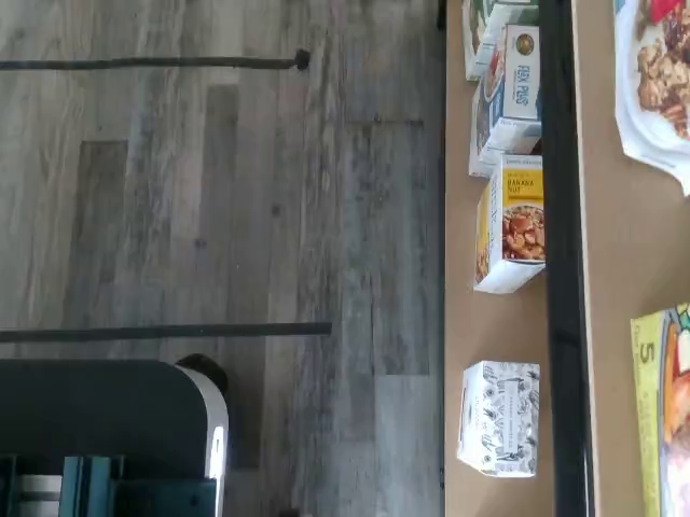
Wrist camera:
How far does the camera sit from pixel column 322, row 283? I need it in millimeters.
Answer:
1036 mm
For my depth test, please say which of pixel column 176, row 389 and pixel column 349, row 133 is the farther object.
Answer:
Pixel column 349, row 133
What depth does the camera see pixel column 660, row 352 at? I need it in millimeters.
Answer:
257 mm
the depth at pixel column 306, row 254? I need it in millimeters.
Answer:
1049 mm
Pixel column 129, row 106 is less than 3000 mm from camera, true? Answer yes or no.
Answer:
Yes
Give me the depth of pixel column 384, row 168. I need it in millimeters.
Answer:
1077 mm
